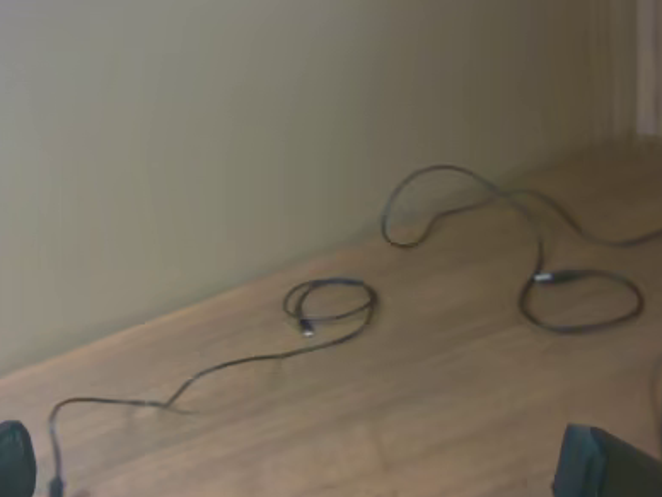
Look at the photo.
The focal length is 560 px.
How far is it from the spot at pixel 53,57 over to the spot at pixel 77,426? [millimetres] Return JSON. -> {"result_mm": 376}
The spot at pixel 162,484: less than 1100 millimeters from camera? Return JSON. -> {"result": true}
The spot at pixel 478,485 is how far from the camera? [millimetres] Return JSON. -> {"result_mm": 378}
